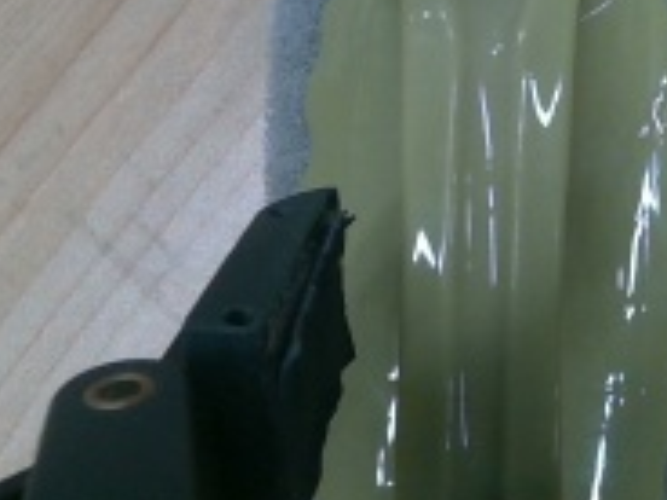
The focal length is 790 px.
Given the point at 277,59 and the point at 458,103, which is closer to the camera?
the point at 458,103

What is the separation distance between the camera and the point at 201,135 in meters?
0.163

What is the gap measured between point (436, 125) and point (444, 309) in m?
0.025

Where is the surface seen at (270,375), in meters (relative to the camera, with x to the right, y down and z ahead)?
(-0.005, 0.011, 0.074)

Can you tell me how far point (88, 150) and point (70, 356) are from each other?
1.66 inches

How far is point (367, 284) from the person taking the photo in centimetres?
10.0

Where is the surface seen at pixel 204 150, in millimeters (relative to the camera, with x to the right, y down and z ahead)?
(-25, -20, 162)

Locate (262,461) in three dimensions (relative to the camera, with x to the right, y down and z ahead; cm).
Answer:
(-0.6, 2.0, 7.6)

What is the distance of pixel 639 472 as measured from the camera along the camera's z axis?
0.386ft

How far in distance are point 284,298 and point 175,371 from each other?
12mm

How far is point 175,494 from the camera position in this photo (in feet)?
0.197

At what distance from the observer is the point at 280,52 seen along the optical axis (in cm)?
15.8

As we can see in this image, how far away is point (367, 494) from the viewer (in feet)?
0.330

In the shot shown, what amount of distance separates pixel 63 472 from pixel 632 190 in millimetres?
86

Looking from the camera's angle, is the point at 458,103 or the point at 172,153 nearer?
the point at 458,103

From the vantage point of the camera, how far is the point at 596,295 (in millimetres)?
114

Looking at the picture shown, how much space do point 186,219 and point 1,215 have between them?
40mm

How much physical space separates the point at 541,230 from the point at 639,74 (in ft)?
0.103

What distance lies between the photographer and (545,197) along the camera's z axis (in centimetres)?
10.4

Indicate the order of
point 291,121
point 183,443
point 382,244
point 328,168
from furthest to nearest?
point 291,121
point 328,168
point 382,244
point 183,443

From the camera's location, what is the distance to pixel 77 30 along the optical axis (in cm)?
16.7

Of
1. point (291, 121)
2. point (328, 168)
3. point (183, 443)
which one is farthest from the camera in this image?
point (291, 121)
